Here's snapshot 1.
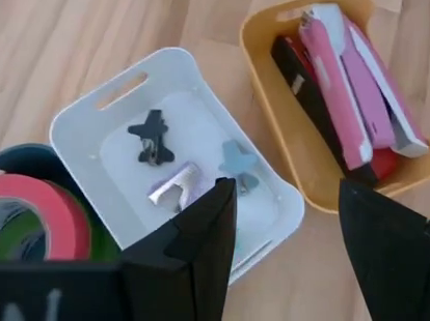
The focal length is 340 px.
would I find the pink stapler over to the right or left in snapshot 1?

right

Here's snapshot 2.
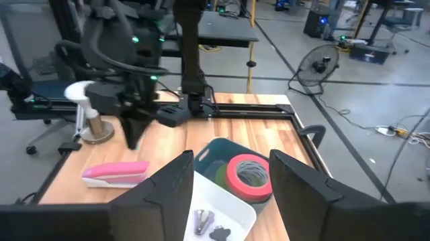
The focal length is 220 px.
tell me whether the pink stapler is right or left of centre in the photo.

left

